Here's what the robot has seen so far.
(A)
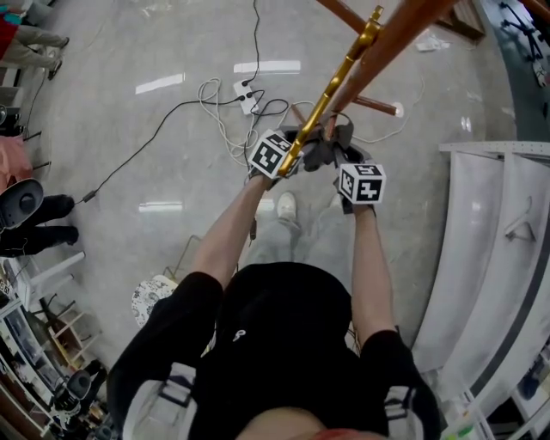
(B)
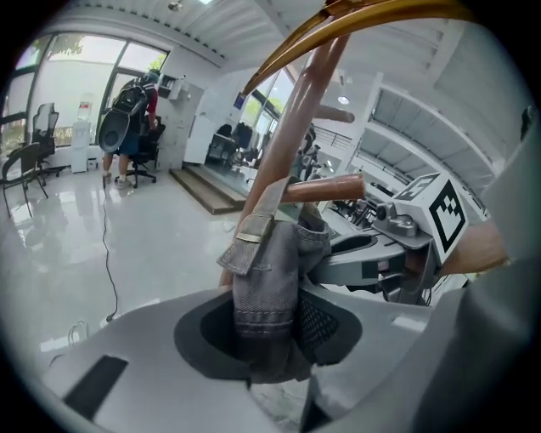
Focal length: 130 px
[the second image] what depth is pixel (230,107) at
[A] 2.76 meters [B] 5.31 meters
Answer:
[A]
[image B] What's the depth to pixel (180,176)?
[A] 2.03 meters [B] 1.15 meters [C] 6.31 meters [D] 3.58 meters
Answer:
[A]
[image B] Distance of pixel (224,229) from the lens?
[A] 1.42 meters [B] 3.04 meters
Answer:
[A]
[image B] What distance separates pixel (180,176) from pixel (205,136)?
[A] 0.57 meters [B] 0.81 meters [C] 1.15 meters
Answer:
[C]
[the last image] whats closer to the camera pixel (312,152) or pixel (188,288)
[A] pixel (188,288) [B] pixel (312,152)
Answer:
[A]
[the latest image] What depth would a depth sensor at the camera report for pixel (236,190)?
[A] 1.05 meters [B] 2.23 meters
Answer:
[B]
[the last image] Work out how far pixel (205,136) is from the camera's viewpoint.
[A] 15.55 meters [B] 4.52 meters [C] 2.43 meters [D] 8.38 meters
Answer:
[C]
